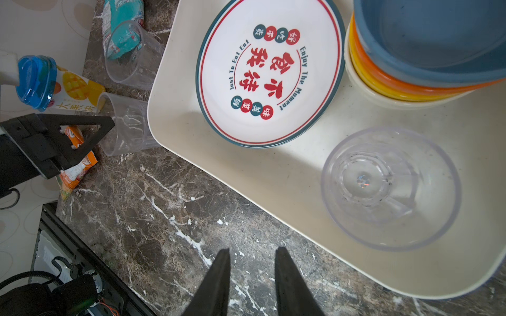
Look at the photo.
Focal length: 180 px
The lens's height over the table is 10 inches.
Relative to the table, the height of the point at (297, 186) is 0 inches.
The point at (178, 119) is 1 inch above the table.
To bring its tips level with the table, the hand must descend 6 inches.
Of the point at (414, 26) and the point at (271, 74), the point at (414, 26) is higher.
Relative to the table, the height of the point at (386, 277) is 3 inches.
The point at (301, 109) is 1 inch above the table.
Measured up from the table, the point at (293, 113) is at 1 inch.
